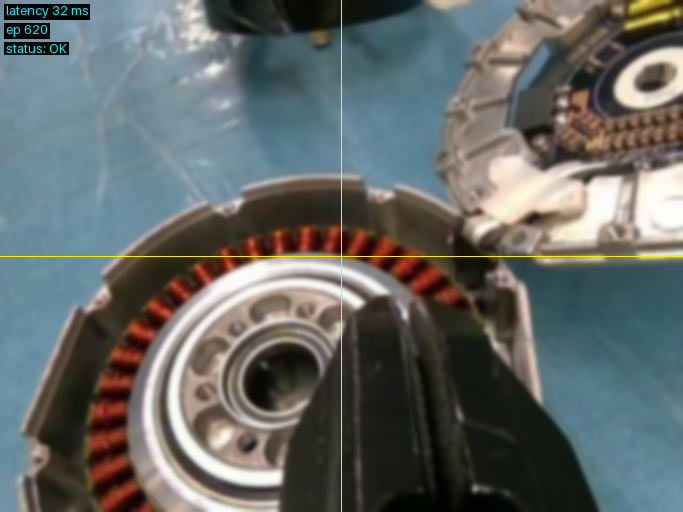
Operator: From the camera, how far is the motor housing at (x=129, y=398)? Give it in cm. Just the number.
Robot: 12.2
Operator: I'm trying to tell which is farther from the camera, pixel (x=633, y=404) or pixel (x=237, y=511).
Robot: pixel (x=633, y=404)
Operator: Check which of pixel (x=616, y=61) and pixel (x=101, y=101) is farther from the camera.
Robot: pixel (x=101, y=101)
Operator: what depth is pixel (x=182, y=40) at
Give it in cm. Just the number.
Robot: 26.5
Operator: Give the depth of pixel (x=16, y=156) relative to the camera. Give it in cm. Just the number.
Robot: 23.2
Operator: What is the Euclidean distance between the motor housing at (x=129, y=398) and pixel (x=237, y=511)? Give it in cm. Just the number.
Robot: 3.6
